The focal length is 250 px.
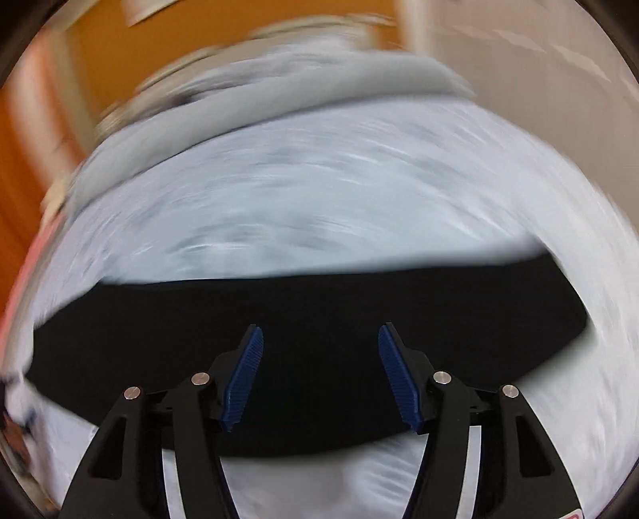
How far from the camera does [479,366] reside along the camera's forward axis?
0.504 ft

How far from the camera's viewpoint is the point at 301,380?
0.183 meters

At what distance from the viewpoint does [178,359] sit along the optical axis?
206 mm

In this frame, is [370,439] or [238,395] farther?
[370,439]

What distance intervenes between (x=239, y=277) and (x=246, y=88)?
739 mm

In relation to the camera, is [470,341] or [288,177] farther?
[288,177]

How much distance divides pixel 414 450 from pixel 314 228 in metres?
0.252

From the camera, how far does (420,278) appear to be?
0.218 meters

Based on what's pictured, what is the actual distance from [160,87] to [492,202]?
77.77 inches

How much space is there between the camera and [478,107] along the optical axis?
533mm

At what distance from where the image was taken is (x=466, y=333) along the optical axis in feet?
0.567

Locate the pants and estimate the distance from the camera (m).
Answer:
(319, 311), 0.217 m

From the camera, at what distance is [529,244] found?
8.32 inches

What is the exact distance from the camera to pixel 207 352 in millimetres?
207

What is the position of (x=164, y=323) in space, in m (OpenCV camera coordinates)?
(-0.176, 0.062, 0.234)

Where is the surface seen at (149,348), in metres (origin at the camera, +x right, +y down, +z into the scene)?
(-0.192, 0.089, 0.218)

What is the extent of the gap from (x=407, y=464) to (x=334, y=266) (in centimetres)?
19.4
